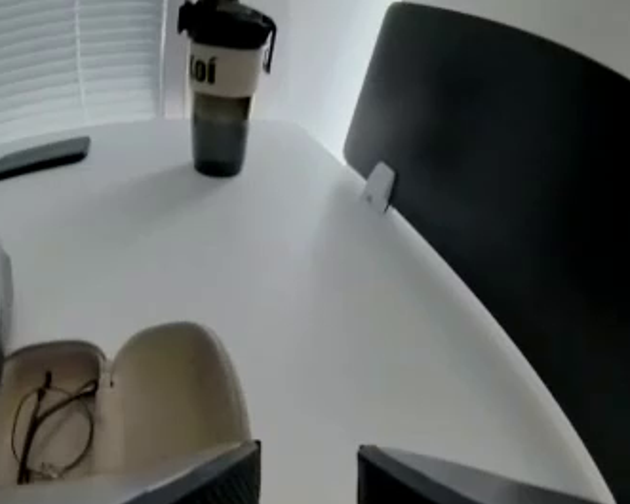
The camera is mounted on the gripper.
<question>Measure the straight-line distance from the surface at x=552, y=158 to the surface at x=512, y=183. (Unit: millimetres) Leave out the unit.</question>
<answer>42</answer>
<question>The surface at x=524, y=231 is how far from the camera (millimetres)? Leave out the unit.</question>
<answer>226</answer>
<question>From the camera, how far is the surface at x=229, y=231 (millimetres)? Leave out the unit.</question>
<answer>286</answer>
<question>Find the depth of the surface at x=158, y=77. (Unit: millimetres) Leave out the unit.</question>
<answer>457</answer>
